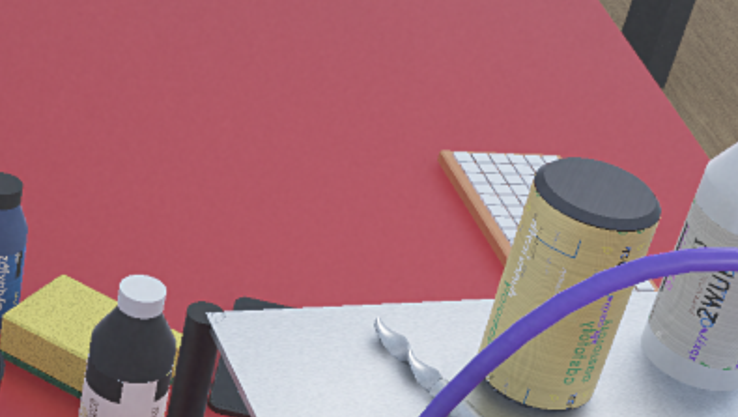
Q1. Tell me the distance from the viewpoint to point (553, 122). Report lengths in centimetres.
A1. Point (553, 122) lies at roughly 167.2 cm from the camera.

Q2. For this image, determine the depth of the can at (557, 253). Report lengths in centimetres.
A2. The camera sees the can at (557, 253) at a depth of 78.5 cm.

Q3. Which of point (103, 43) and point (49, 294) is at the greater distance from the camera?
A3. Between point (103, 43) and point (49, 294), the greater distance from the camera belongs to point (103, 43).

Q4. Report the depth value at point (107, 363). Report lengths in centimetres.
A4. Relative to the camera, point (107, 363) sits at a depth of 101.0 cm.

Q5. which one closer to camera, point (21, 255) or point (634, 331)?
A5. Of point (21, 255) and point (634, 331), the lower depth value goes to point (634, 331).

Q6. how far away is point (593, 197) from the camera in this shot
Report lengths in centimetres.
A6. The distance between the lens and point (593, 197) is 78.8 cm.

